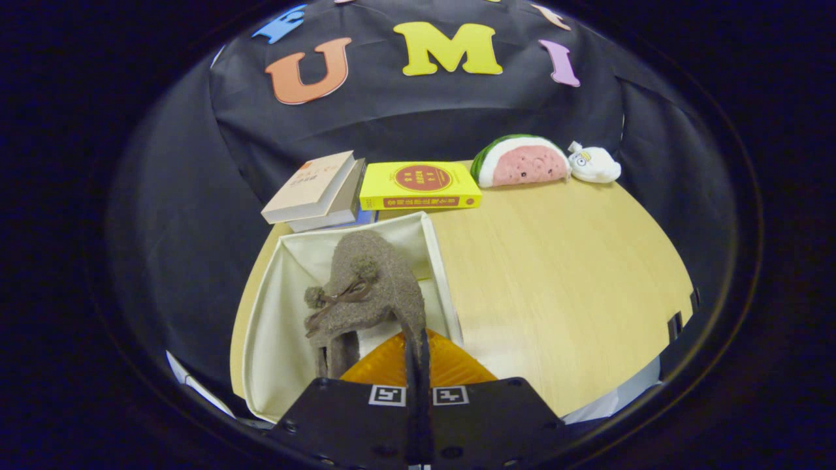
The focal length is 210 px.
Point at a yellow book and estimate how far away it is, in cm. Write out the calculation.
Position in the image: (405, 185)
Endpoints: (361, 186), (476, 183)
Size in the image = sqrt((476 - 361)^2 + (186 - 183)^2) = 115 px
True size ≈ 26.5 cm
Depth = focal length * true size / size in the image = 210 * 26.5 / 115 = 48.4 cm
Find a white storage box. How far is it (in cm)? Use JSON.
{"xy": [279, 363], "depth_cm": 14.5}
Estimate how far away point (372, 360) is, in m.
0.10
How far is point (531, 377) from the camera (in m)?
0.19
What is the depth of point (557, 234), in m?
0.39
